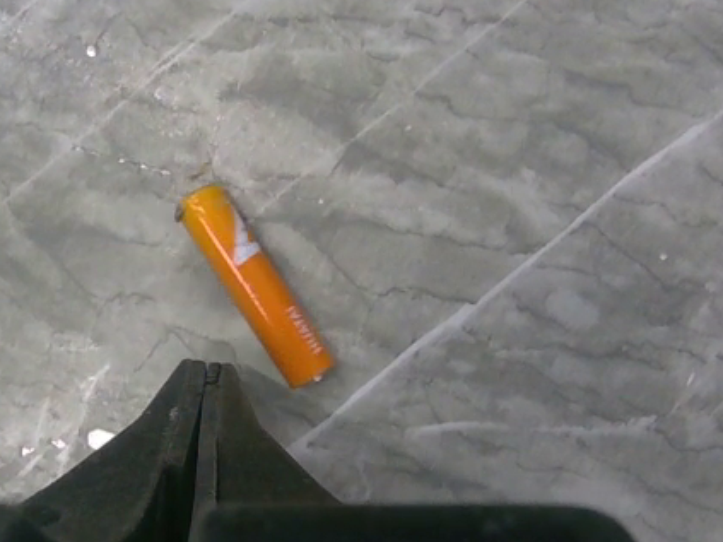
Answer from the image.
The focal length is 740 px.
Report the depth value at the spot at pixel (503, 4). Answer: Roughly 5.9 in from the viewpoint.
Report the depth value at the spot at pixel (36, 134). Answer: Roughly 5.8 in from the viewpoint.
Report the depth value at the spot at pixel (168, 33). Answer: Roughly 5.8 in from the viewpoint.
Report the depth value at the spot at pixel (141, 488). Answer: Roughly 3.1 in from the viewpoint.
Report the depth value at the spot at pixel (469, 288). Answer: Roughly 6.0 in from the viewpoint.
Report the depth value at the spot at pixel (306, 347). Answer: Roughly 5.7 in from the viewpoint.
